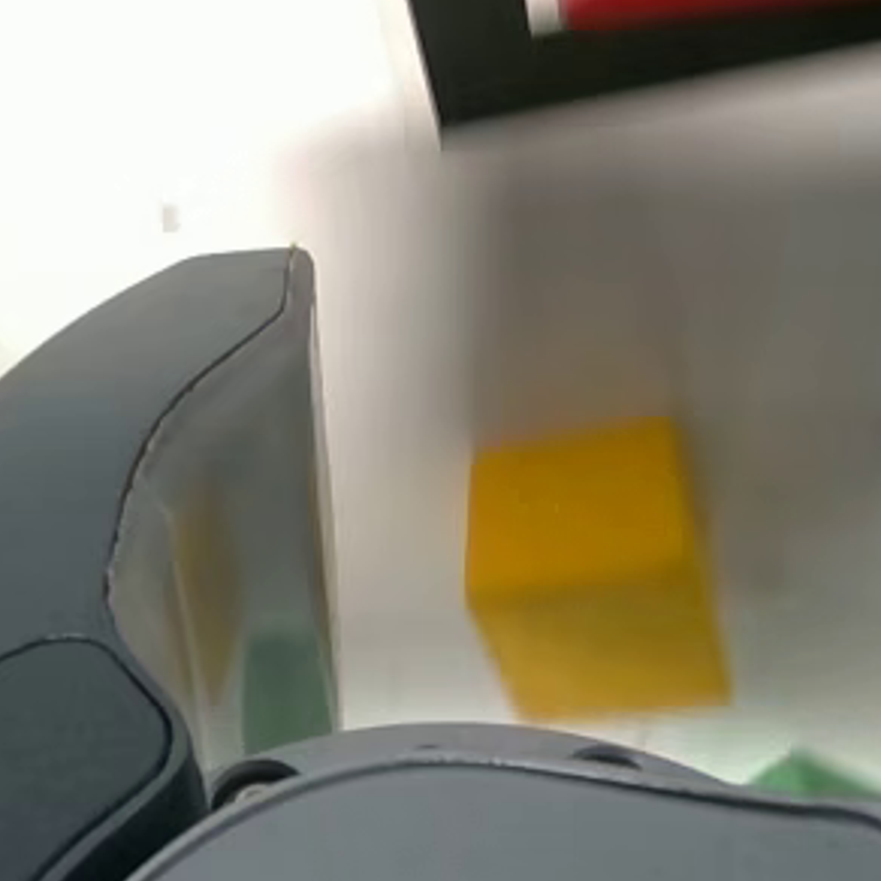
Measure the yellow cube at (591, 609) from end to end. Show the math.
Physical span: about 5.3 cm
Edge pixels: (557, 439), (613, 714)
Span in the image = sqrt((613 - 557)^2 + (714 - 439)^2) = 281 px
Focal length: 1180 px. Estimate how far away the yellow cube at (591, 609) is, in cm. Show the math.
Distance from the camera = focal length * physical span / span in the image = 1180 * 5.3 / 281 = 22.3 cm
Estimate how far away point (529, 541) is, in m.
0.215
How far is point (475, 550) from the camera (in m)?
0.218
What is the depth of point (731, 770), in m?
0.291
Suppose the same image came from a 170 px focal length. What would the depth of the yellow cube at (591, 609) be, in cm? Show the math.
Distance from the camera = focal length * physical span / span in the image = 170 * 5.3 / 281 = 3.2 cm
